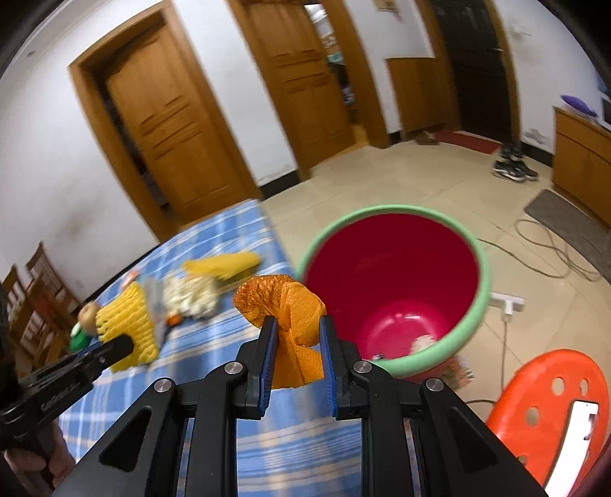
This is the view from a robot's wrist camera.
Prompt: Give the depth of point (270, 184) relative to the camera. Use meters.
Response: 1.867 meters

Prompt: How far away from the viewer does point (307, 120) sit, in meters?
Response: 1.912 meters

Prompt: Estimate the distance between the camera and point (404, 389). Use meters.
Response: 0.067 meters

Prompt: Who's closer to the camera, point (442, 209) or point (449, 336)?
Response: point (449, 336)

Prompt: What depth would a depth sensor at the camera report for point (385, 309), in meters?
Response: 0.453 meters

Prompt: distance from point (449, 336) to point (270, 184), in meters?
Response: 1.876 meters

